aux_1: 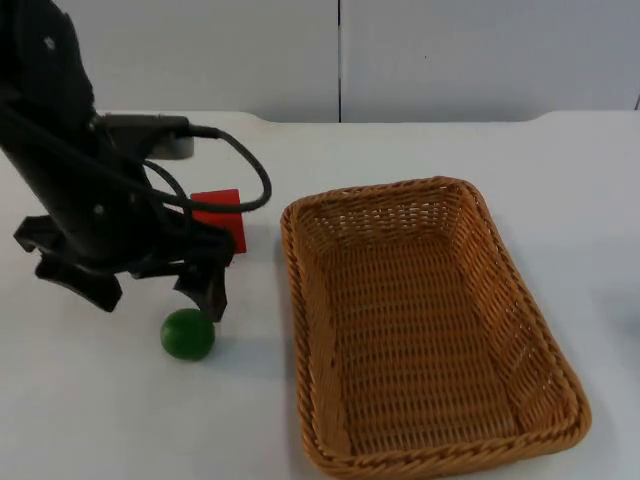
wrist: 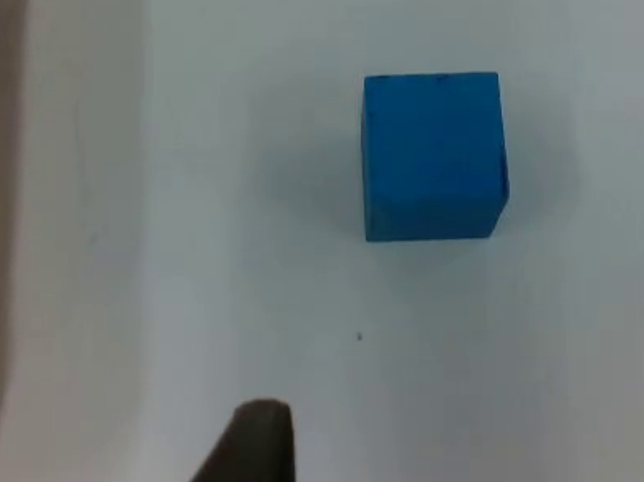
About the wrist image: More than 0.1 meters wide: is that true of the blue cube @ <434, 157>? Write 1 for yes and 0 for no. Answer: 0
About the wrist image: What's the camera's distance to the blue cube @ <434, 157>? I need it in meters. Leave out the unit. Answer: 0.348
